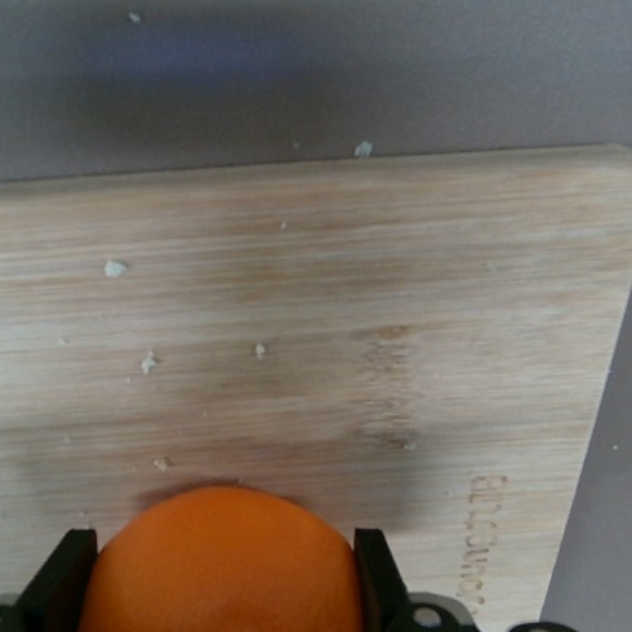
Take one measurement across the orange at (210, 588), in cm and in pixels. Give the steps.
Physical size: about 6.2 cm
Edge pixels: (88, 588), (357, 588)
Apparent size = 357 - 88 = 269 px
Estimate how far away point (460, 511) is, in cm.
16.8
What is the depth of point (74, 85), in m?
0.12
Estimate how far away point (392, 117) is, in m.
0.13
